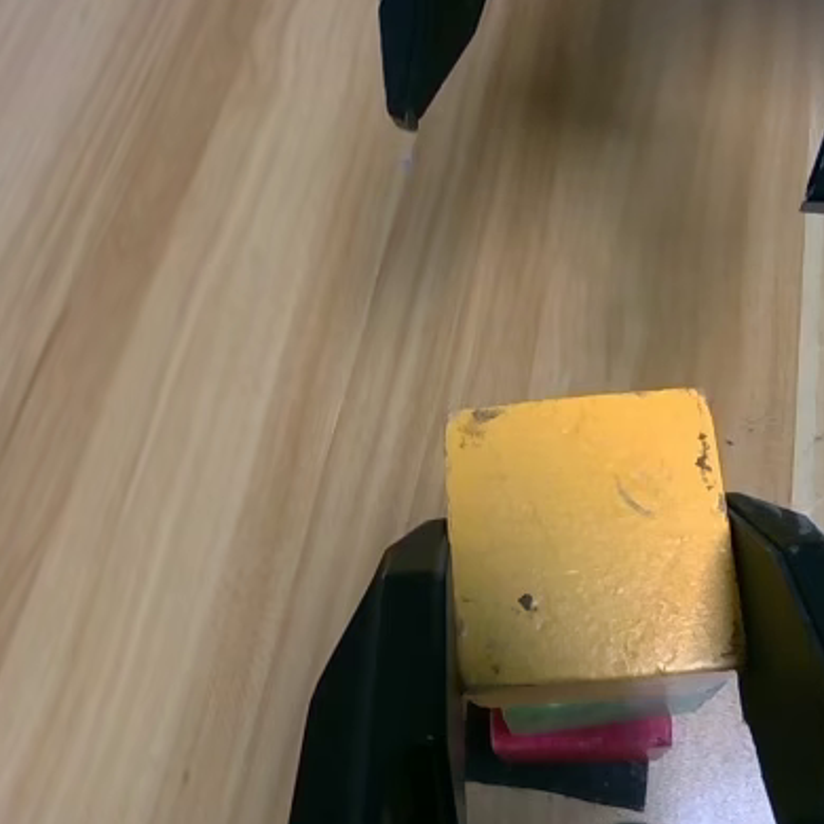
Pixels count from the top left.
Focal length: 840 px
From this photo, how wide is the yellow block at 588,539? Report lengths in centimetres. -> About 3.9 cm, judging by the image.
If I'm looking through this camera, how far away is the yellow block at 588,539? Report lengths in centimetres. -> I'd estimate 11.7 cm.
